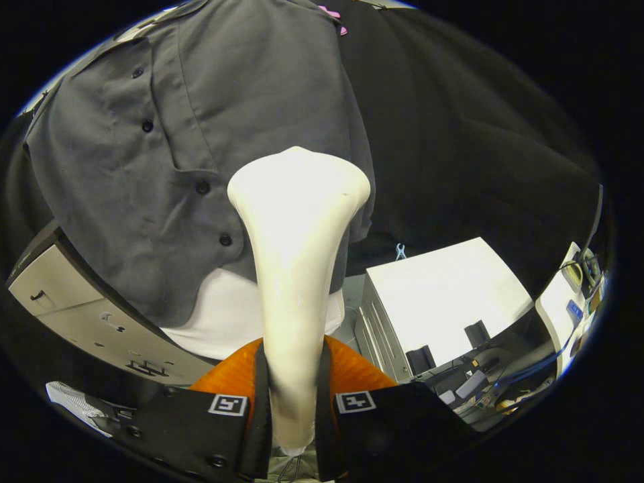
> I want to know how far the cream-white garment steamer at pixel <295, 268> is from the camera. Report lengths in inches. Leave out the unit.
4.8
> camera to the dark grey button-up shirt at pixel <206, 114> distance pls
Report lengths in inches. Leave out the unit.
6.4
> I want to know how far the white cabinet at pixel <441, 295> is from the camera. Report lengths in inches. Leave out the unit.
24.1
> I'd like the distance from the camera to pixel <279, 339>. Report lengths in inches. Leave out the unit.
4.4
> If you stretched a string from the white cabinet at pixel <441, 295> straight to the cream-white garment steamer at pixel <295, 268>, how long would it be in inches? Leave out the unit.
26.3
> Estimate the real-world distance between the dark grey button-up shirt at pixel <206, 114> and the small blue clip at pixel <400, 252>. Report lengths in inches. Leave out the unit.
57.0
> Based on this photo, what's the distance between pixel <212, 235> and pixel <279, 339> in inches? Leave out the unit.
7.0
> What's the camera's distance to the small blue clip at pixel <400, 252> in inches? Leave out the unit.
56.3
